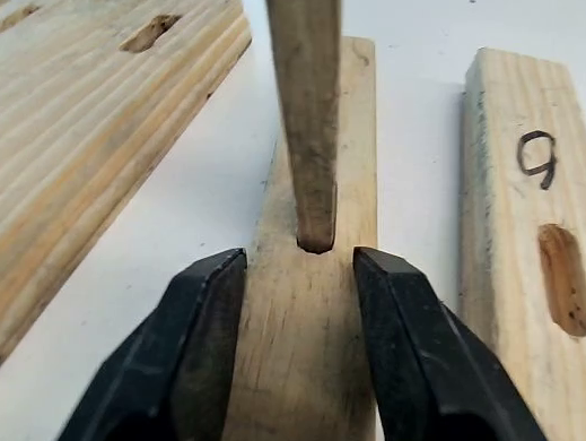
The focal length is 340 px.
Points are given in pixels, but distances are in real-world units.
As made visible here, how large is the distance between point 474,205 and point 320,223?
6.2 cm

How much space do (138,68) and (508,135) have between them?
0.492 feet

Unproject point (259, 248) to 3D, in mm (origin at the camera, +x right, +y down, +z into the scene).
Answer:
(-10, 8, 104)

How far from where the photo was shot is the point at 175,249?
119 mm

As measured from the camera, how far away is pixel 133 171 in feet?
0.448

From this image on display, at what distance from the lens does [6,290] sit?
98 millimetres

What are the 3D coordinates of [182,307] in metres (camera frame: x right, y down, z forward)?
(-0.021, 0.016, 0.064)

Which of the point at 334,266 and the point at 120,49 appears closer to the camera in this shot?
the point at 334,266

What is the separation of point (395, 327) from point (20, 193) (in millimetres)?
115

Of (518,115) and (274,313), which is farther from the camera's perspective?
(518,115)

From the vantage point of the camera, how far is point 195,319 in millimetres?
62

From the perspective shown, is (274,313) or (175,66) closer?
(274,313)

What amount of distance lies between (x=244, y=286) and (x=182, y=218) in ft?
0.162

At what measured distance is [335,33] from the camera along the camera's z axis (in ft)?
0.174

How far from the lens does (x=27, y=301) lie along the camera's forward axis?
103 millimetres

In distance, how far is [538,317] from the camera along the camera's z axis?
0.089 m

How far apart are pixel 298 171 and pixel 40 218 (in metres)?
0.085

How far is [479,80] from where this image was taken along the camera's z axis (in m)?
0.151

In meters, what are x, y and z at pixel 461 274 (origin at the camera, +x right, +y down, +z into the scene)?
(0.056, 0.018, 0.113)

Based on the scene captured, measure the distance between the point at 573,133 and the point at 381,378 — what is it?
0.405 feet

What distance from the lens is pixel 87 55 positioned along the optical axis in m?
0.159
